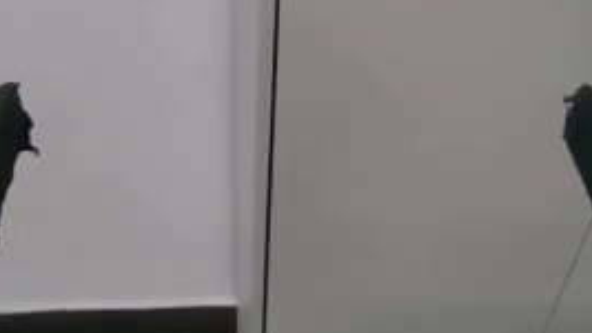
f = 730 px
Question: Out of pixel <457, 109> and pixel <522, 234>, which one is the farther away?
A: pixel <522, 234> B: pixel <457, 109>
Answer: A

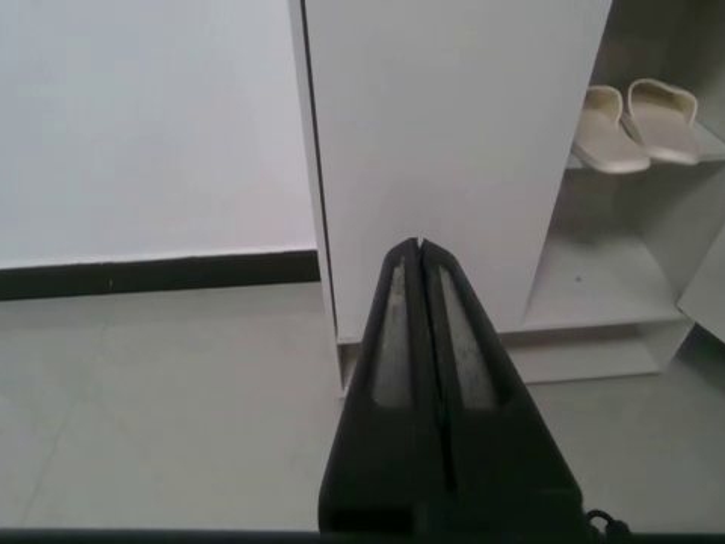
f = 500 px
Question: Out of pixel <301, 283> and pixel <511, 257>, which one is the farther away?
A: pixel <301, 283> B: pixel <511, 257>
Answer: A

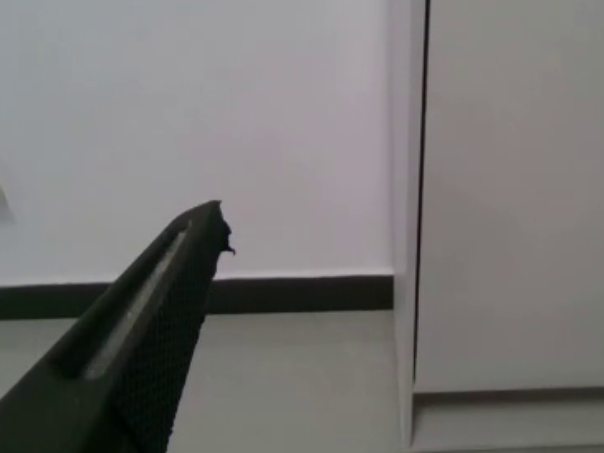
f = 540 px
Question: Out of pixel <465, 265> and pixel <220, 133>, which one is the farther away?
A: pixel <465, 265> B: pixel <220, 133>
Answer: B

